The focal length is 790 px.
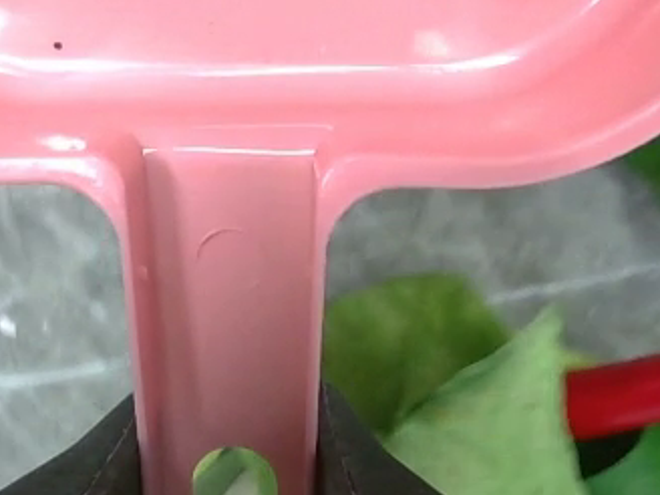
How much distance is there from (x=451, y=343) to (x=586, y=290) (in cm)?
15.4

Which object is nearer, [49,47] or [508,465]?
[49,47]

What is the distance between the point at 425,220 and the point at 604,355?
10.3cm

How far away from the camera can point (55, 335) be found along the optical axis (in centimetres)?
31.6

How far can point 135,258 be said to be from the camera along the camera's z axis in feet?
0.334

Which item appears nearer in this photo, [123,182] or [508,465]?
[123,182]

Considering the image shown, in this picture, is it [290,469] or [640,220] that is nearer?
[290,469]

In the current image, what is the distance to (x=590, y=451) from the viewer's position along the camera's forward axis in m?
0.236

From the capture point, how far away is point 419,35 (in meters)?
0.119

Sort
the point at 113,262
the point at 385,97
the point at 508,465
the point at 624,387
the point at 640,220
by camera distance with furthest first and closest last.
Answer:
the point at 640,220
the point at 113,262
the point at 624,387
the point at 508,465
the point at 385,97

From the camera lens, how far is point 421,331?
0.208 m

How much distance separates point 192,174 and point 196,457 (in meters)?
0.043

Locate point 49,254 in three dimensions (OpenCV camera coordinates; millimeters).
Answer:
(-111, 3, 306)

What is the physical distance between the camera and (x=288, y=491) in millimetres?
117

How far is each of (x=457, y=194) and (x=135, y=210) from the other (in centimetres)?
23.7

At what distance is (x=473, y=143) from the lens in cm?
10.5

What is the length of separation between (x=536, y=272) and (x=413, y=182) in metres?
0.242

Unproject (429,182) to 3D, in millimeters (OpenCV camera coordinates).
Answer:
(12, -8, 103)

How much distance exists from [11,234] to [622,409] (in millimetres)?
226

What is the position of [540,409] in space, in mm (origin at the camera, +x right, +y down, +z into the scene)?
(49, 38, 188)

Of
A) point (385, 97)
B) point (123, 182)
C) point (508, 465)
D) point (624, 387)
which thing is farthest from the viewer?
point (624, 387)

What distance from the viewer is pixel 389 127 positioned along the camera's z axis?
0.111 metres

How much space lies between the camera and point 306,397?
0.371 feet
